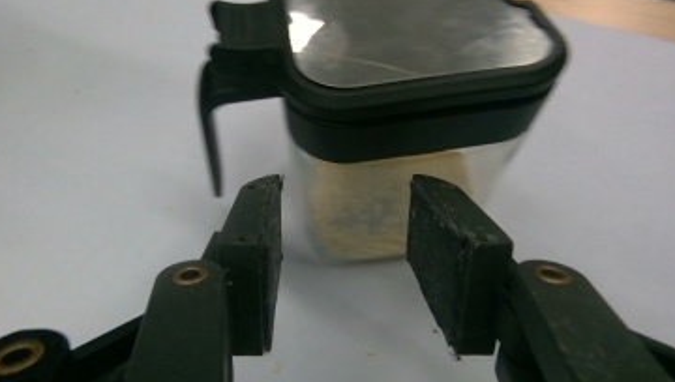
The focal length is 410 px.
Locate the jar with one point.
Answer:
(405, 124)
